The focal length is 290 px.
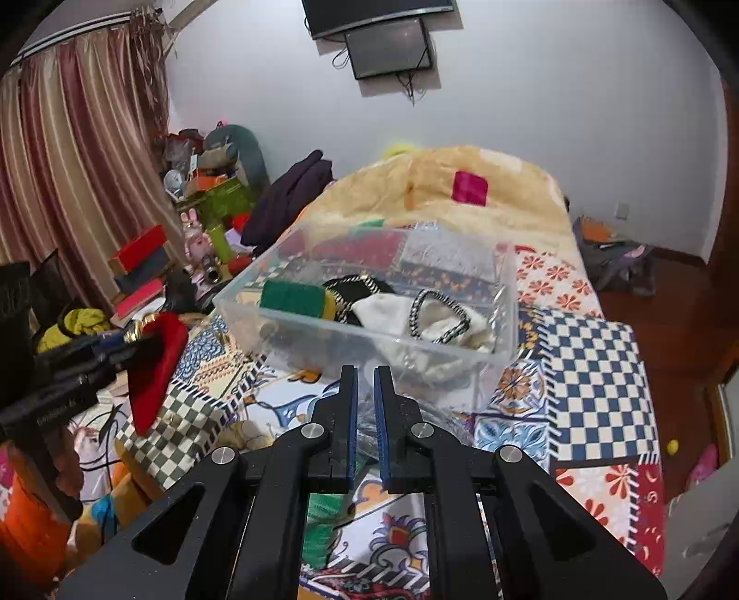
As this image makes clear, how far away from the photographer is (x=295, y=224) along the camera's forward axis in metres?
0.754

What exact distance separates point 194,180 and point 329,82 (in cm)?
93.4

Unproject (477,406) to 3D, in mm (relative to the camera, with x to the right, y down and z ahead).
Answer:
(88, 76, 195)

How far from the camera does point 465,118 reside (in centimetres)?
111.7

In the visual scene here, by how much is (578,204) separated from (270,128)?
1860 mm

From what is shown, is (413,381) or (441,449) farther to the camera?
(413,381)

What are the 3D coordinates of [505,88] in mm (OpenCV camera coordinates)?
(683, -1029, 925)

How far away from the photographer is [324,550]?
134 mm

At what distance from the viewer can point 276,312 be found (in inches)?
8.62

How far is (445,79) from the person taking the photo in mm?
1009

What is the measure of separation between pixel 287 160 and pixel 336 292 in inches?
65.68

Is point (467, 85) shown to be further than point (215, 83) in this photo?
No

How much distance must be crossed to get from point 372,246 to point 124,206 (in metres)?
1.897

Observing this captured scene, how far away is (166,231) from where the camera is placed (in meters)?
1.503

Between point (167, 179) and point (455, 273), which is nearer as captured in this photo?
point (455, 273)

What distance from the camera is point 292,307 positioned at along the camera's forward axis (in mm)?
229

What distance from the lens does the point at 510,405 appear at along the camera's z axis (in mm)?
202

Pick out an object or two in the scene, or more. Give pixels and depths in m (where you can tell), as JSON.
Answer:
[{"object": "white cloth", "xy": [396, 314], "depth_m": 0.232}, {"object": "black-and-white cord", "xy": [439, 314]}, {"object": "bin", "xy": [462, 355], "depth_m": 0.164}, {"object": "patterned bedspread", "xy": [596, 369], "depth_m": 0.201}, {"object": "green-and-yellow sponge", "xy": [295, 297], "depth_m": 0.230}, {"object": "beige blanket", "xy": [462, 184], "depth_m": 0.606}]
